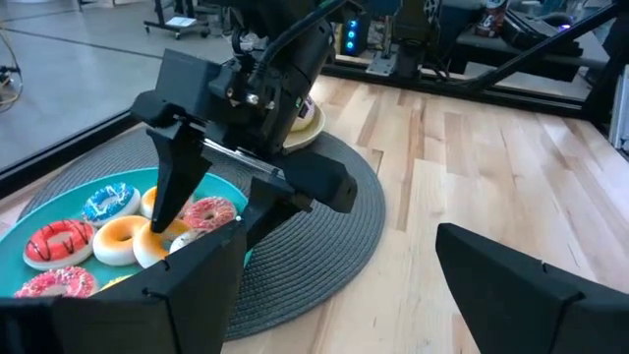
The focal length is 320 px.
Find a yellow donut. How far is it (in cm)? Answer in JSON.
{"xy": [114, 236], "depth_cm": 26.3}
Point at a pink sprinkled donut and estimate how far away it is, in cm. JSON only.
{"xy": [69, 281], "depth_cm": 22.8}
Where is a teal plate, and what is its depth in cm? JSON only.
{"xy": [64, 206], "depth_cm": 28.9}
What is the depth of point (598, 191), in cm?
41.4
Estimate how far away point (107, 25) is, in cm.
394.7
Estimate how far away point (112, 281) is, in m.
0.23
